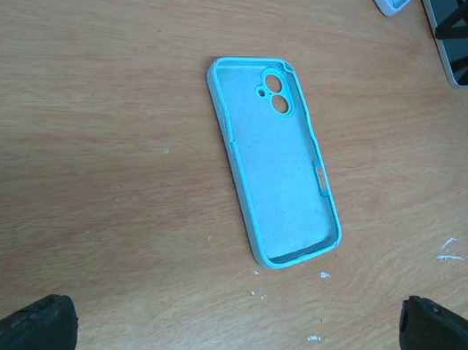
Taken left-right from the claw, the light blue case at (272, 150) is located 0.9 in to the right.
To be level with the light blue case, the gripper must still advance 6.9 in.
